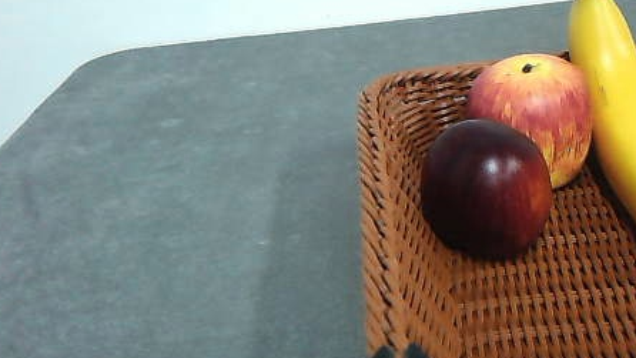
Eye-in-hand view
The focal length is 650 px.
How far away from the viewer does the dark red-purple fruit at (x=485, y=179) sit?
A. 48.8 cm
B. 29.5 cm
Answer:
B.
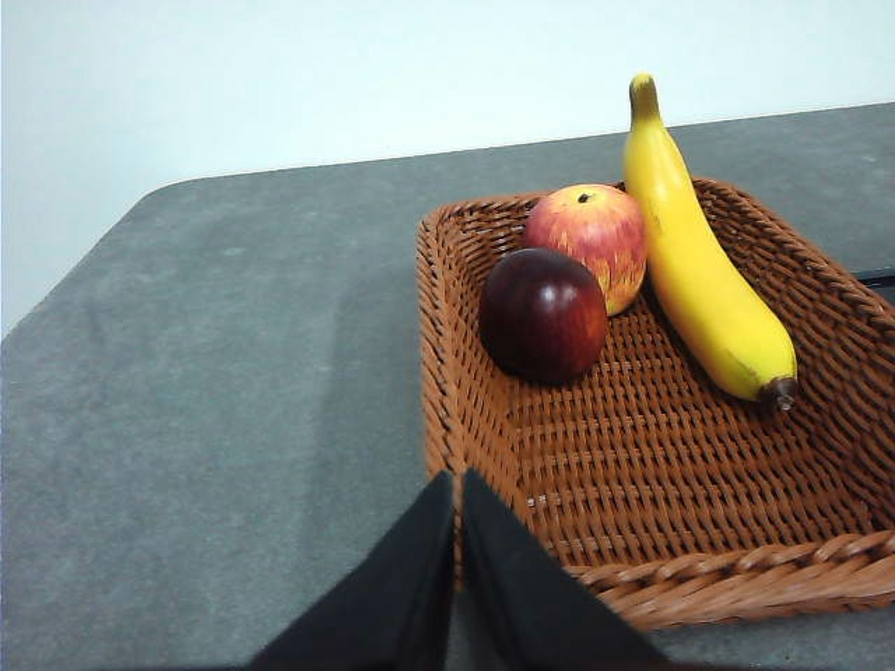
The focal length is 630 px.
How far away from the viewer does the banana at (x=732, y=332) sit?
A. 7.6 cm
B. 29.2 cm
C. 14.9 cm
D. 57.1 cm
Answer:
B.
